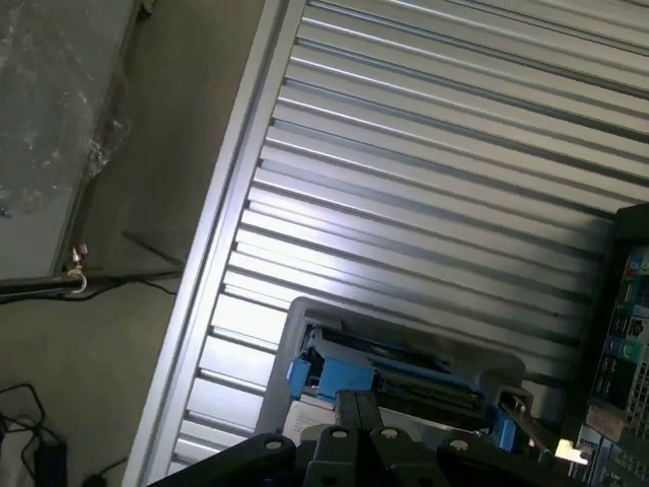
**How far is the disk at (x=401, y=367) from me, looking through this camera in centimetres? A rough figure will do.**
24 cm

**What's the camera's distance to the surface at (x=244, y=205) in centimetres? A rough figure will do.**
37 cm

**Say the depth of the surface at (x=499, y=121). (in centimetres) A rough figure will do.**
36 cm

